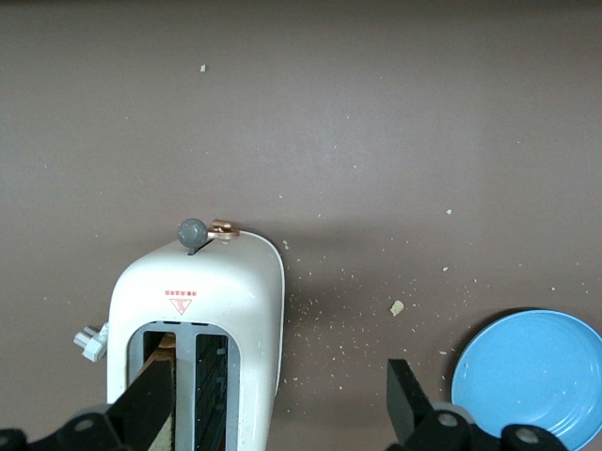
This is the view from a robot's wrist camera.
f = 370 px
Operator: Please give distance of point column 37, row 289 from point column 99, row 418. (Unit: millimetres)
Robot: 428 mm
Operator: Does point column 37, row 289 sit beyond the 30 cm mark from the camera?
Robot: yes
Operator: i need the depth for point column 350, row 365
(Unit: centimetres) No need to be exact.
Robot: 46 cm
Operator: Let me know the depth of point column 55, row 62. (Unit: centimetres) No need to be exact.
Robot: 41 cm
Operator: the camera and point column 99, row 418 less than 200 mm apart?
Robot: yes
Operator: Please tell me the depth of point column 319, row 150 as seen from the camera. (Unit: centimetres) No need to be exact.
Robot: 42 cm
